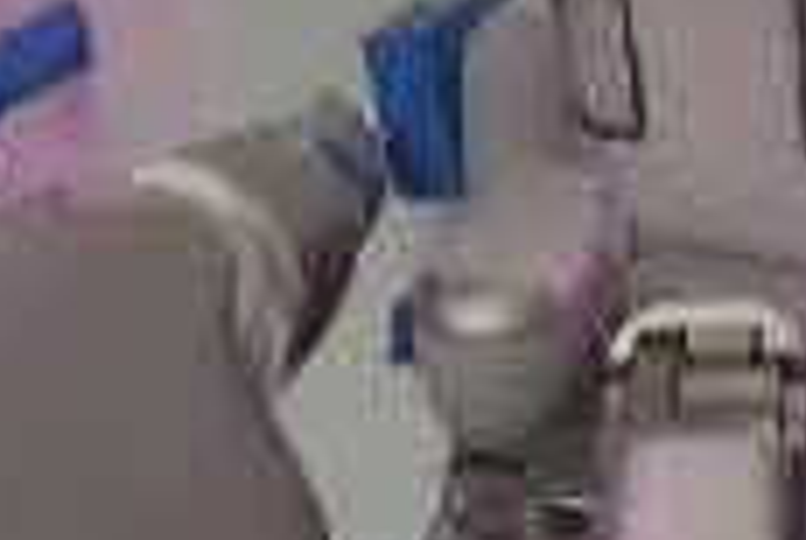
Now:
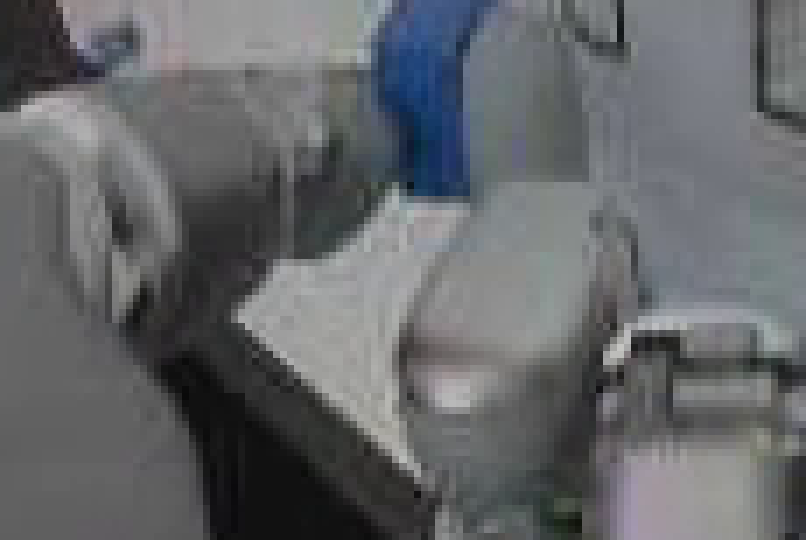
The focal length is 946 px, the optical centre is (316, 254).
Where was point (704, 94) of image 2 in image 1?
[732, 150]
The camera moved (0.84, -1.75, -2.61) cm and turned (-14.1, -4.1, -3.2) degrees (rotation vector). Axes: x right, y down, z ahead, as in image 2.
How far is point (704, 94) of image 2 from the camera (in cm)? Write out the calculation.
Match in image 1: (732, 150)
Lens distortion: too large to triangulate
Depth by eye: about 14.4 cm
